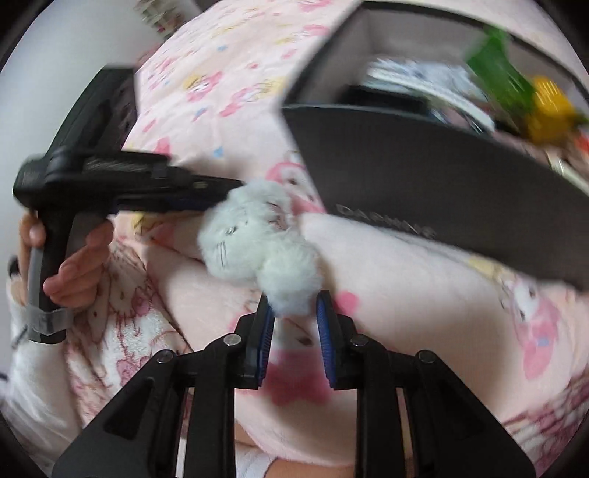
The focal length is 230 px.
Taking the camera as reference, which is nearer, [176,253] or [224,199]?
[224,199]

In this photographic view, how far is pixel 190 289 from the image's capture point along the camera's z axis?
159 millimetres

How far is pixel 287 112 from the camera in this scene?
90 millimetres

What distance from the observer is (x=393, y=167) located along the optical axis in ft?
0.308

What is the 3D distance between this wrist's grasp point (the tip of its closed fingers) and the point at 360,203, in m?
0.071

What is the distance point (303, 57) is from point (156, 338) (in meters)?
0.364

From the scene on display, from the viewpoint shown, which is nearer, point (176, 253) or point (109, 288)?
point (109, 288)

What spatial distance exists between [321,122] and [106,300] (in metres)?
0.198

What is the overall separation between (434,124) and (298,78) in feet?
0.257

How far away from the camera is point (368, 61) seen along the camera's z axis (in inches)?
5.93

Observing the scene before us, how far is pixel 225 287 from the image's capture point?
0.152 m

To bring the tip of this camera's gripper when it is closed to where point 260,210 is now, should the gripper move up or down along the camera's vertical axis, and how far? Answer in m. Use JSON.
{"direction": "up", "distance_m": 0.054}

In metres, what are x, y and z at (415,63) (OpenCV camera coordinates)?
(0.113, -0.164, 0.138)

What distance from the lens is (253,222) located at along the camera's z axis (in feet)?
0.437

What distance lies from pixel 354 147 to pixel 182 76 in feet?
1.545

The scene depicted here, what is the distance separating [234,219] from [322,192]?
0.057 meters

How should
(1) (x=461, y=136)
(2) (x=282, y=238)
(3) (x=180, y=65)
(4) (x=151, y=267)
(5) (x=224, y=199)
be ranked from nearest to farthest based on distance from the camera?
(1) (x=461, y=136) < (2) (x=282, y=238) < (5) (x=224, y=199) < (4) (x=151, y=267) < (3) (x=180, y=65)

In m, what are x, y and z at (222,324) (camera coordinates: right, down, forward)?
(-0.046, 0.055, 0.136)

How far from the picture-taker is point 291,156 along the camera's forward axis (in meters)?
0.185

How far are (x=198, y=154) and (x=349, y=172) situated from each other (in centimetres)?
19.0

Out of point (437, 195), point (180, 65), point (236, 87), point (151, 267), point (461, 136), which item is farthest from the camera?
point (180, 65)

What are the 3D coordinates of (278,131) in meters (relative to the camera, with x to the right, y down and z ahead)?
(-0.013, -0.104, 0.198)

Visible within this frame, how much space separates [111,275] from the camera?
0.483 ft

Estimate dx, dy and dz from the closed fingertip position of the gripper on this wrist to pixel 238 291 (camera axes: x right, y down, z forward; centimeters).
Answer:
(-3.8, -0.2, 1.9)

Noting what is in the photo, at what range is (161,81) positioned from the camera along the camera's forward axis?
0.376 meters

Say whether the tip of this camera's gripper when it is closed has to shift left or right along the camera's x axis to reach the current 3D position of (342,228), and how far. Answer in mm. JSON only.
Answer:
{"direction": "right", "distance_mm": 31}

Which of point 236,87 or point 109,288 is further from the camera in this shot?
point 236,87
